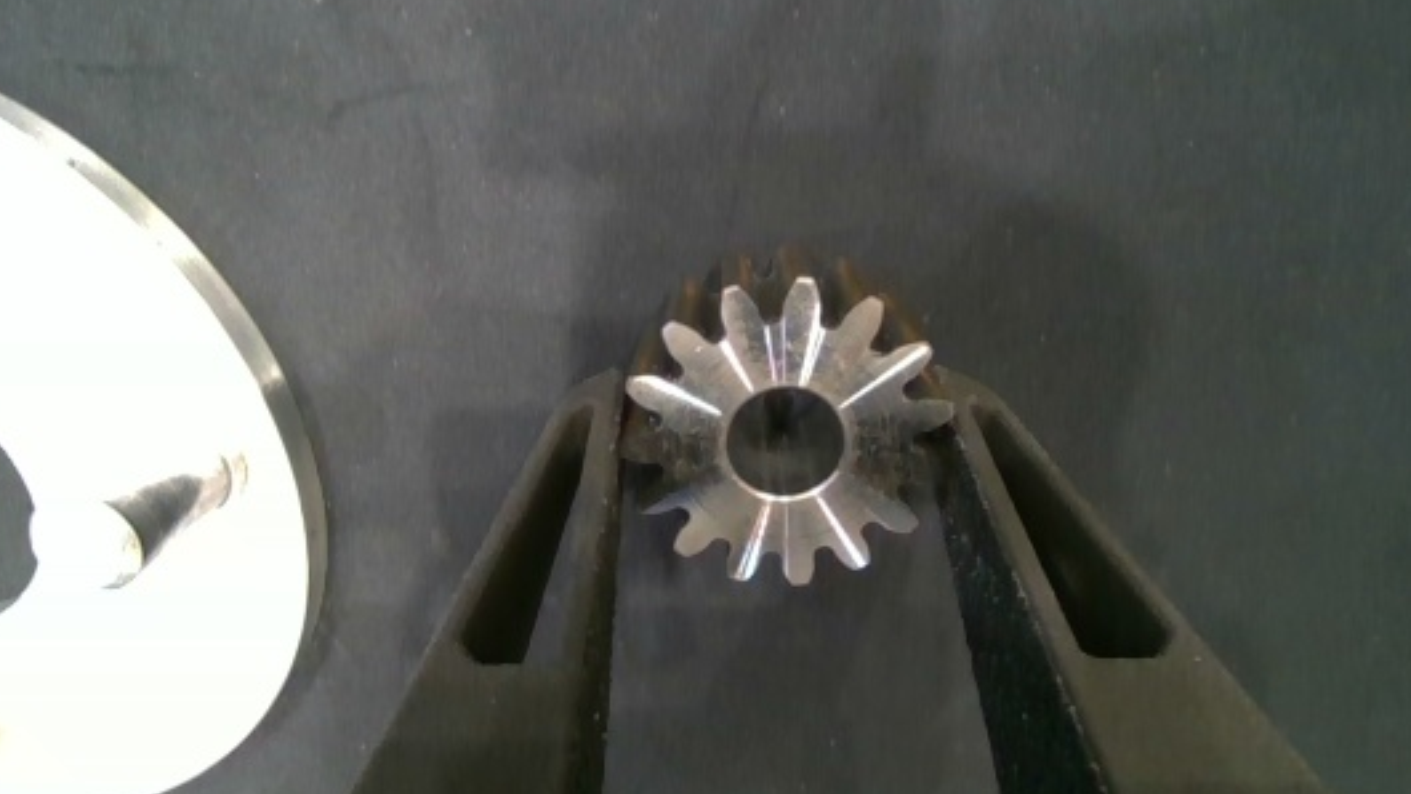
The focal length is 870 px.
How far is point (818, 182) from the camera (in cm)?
11.9
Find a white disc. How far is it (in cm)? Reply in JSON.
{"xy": [22, 286], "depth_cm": 12.2}
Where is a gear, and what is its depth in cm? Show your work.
Location: (762, 478)
Edge pixels: (670, 450), (949, 405)
Span in the image = √((949 − 670)² + (450 − 405)²) = 283 px
Real span ≈ 3.6 cm
Distance from the camera = focal length × real span / span in the image = 870 × 3.6 / 283 = 11.1 cm
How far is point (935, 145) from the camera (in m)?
0.116
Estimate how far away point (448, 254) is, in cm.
12.5
